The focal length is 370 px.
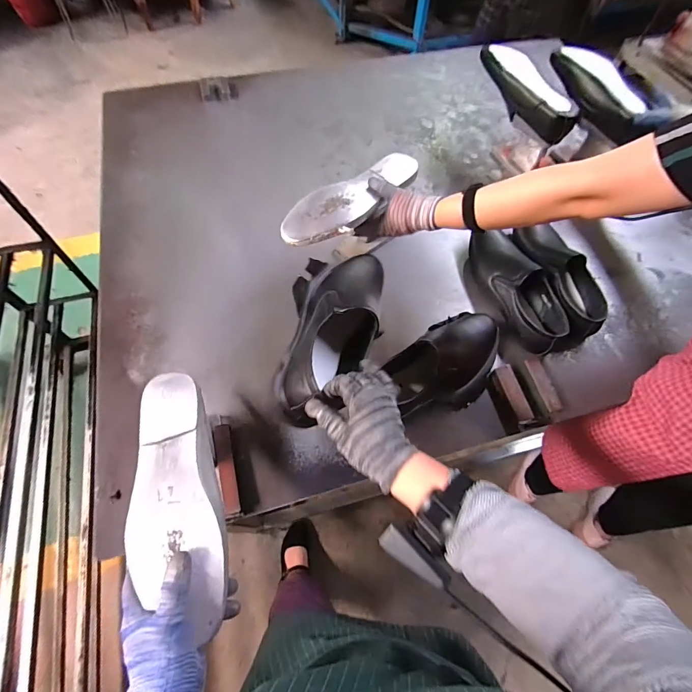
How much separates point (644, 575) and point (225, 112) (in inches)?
74.78

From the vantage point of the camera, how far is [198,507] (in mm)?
403

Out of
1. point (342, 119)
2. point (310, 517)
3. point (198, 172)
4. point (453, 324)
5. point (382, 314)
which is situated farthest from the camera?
point (310, 517)

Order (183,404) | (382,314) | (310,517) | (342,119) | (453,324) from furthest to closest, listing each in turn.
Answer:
(310,517)
(342,119)
(382,314)
(453,324)
(183,404)

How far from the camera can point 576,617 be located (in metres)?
0.27

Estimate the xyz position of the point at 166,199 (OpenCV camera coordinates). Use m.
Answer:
(-0.422, -0.345, 0.871)

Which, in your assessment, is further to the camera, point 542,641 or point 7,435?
point 7,435

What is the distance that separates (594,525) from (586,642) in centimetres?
116.8

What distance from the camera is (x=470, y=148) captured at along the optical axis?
0.97m

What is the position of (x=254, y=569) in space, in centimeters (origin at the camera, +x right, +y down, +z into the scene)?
(-28.7, 69.7, 115.9)

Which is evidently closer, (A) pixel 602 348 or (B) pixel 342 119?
(A) pixel 602 348

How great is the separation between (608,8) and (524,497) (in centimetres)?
194.9

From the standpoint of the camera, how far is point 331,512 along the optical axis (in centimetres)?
121.5

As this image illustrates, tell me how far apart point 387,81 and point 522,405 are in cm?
101.9

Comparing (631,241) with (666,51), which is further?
(666,51)

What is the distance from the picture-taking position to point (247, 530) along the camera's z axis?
118.5cm

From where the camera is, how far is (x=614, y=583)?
0.892ft

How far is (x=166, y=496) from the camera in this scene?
0.41 meters

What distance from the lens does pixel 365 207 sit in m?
0.62

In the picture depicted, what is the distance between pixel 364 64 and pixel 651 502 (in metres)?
1.54

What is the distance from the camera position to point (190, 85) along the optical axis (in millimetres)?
1040

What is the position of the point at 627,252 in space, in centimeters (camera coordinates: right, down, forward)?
(63.5, -21.1, 83.7)

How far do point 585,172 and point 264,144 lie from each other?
76.8 cm
